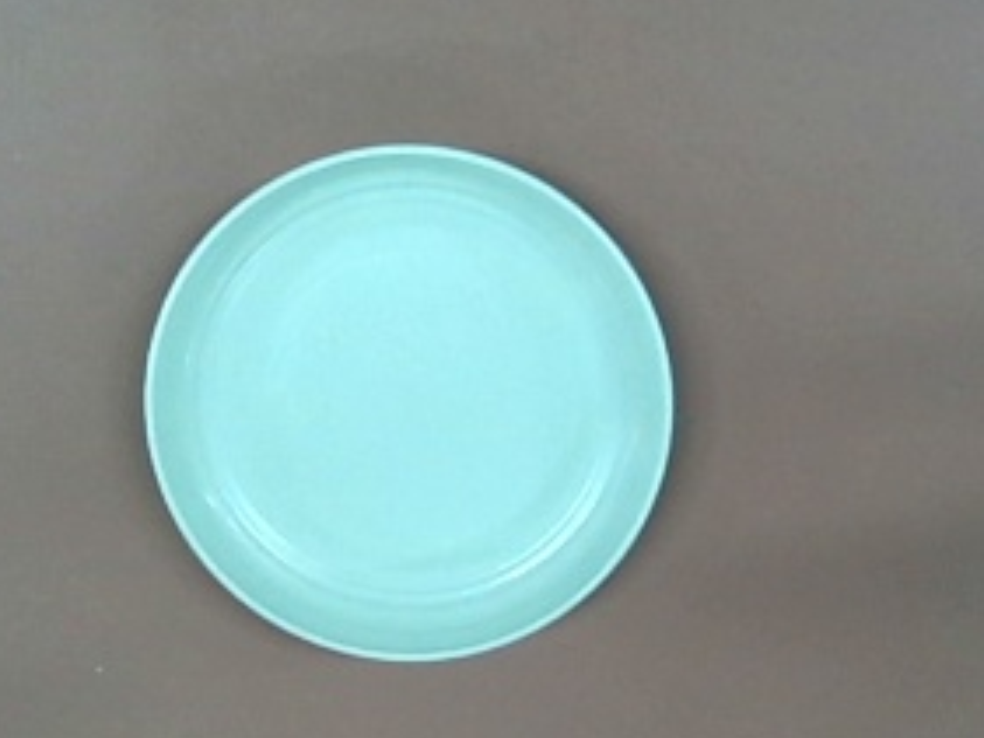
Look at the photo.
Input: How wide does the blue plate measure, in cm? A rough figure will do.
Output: 20
